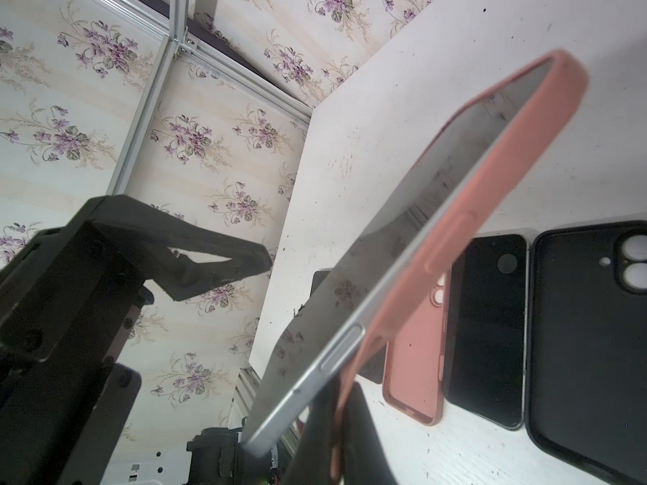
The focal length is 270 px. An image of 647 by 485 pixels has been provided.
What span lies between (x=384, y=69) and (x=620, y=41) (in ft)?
1.23

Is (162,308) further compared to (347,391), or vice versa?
(162,308)

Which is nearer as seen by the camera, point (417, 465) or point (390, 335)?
point (390, 335)

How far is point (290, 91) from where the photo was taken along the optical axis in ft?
2.73

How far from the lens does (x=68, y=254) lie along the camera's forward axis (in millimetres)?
121

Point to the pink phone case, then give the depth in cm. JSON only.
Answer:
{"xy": [488, 201], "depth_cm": 7.0}

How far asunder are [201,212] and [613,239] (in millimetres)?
773

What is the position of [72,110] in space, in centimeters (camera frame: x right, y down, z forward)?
(-54.5, -27.0, 61.8)

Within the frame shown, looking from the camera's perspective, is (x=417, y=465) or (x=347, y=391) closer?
(x=347, y=391)

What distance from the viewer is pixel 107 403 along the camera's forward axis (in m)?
0.13

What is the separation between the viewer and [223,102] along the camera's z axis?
2.537 feet

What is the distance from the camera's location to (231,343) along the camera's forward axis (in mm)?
765

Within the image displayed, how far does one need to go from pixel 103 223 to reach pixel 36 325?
4.4cm

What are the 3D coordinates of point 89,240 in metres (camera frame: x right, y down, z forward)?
(-0.106, -0.001, 0.129)

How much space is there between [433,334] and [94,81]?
33.13 inches

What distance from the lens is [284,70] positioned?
766 millimetres

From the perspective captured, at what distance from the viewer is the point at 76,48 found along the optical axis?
0.62m

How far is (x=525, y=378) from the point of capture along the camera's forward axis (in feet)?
0.66
